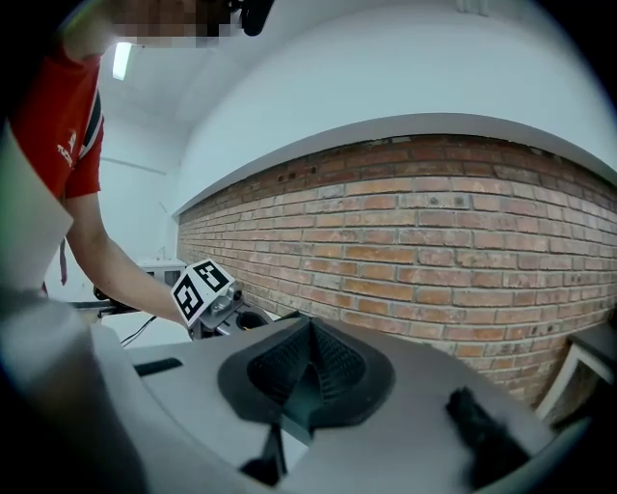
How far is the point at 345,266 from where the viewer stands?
0.518 meters

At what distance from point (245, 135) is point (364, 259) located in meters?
0.928

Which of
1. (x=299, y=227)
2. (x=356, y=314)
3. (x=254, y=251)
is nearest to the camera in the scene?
(x=356, y=314)

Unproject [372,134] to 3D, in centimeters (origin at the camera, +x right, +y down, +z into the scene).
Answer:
(22.0, -39.2, 41.0)

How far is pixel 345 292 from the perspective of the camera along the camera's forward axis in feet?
1.682

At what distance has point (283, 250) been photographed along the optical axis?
0.676m

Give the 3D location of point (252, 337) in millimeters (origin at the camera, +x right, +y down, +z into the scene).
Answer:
(-32, 50, 70)

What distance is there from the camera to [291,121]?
0.514m

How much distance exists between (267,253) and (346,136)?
0.627m

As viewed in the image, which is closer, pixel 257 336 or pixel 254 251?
pixel 257 336

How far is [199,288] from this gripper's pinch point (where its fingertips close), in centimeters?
15.5

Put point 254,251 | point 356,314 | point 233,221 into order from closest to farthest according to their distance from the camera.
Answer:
point 356,314 < point 254,251 < point 233,221

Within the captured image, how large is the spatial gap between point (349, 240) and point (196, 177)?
1564 mm

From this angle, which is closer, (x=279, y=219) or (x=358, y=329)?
(x=358, y=329)

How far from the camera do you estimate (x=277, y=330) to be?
0.084m

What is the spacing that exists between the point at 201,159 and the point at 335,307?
1.734 meters

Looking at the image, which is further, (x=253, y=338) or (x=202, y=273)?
(x=202, y=273)

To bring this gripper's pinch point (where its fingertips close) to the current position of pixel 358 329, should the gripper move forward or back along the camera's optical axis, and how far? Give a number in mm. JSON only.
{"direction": "back", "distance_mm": 22}

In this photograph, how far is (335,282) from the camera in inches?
21.10

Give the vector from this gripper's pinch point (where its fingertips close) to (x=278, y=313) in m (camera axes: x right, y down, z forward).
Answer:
(-0.150, 0.278, 0.580)

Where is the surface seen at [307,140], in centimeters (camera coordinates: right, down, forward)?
(-0.9, -40.7, 48.4)

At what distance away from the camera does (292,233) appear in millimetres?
654

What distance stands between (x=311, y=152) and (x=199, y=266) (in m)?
0.602

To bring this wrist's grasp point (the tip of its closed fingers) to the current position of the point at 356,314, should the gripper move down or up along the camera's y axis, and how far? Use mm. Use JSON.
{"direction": "down", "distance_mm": 189}

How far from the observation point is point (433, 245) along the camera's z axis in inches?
14.59

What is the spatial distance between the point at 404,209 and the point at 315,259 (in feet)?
1.214

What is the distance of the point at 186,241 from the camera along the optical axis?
5.155 feet
